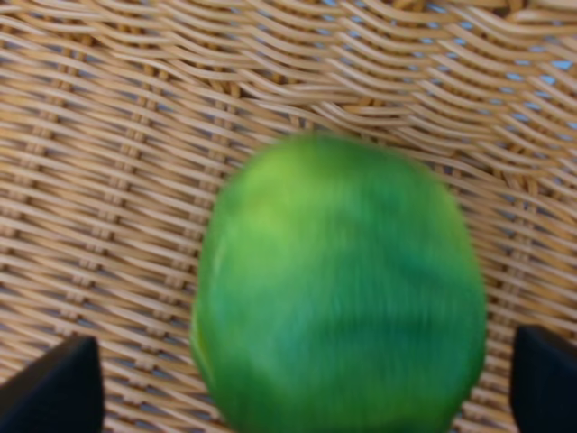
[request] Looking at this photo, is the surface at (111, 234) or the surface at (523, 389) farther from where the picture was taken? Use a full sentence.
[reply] Of the surface at (111, 234) and the surface at (523, 389), the one sitting further away is the surface at (111, 234).
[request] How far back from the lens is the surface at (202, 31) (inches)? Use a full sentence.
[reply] The distance between the lens and the surface at (202, 31) is 6.2 in.
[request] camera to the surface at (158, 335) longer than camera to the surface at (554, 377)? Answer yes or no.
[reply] yes
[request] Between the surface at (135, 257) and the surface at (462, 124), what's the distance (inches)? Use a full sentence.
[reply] The Euclidean distance from the surface at (135, 257) to the surface at (462, 124) measures 4.1 in.
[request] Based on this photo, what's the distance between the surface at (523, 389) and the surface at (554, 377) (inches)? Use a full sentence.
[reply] The distance from the surface at (523, 389) to the surface at (554, 377) is 0.5 in.
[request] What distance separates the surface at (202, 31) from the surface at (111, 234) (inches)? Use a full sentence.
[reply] A straight line from the surface at (202, 31) to the surface at (111, 234) would be 2.6 in long.
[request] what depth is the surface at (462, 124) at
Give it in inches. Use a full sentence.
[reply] The surface at (462, 124) has a depth from the camera of 6.3 in.
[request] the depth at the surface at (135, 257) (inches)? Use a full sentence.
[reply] The camera's distance to the surface at (135, 257) comes out to 6.5 in.
